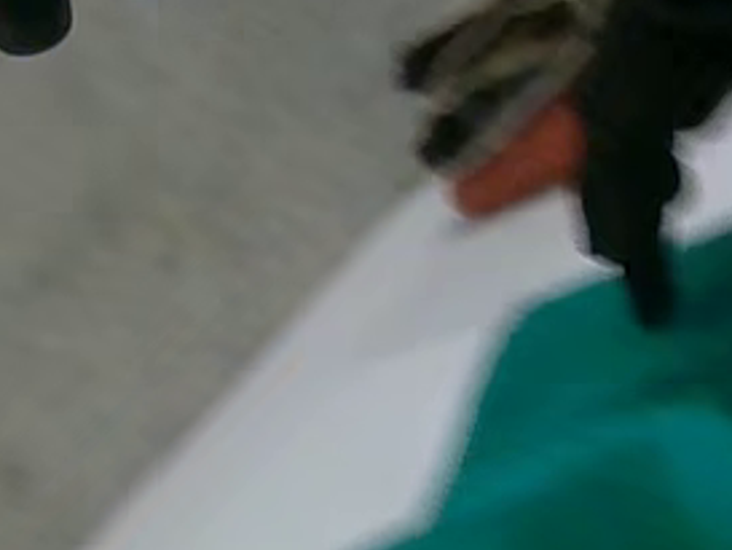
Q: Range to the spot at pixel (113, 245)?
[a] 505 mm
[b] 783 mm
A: b
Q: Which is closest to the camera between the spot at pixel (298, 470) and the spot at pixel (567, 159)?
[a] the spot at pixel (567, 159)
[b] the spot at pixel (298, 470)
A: b
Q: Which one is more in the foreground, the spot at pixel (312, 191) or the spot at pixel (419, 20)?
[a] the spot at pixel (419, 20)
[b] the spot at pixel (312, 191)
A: b
